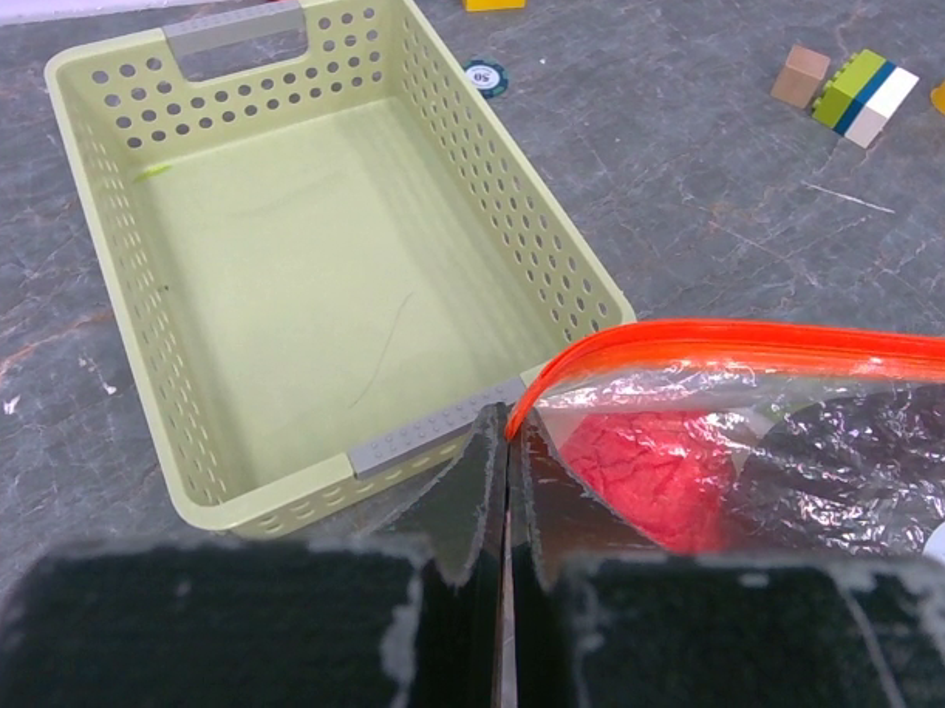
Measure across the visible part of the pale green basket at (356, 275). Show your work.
True span ≈ 20.7 cm
Edge pixels: (115, 310), (541, 181)
Span in pixels = sqrt((541 - 115)^2 + (310 - 181)^2) = 445 px
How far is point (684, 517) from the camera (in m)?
0.18
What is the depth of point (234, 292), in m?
0.39
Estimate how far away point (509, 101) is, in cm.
49.8
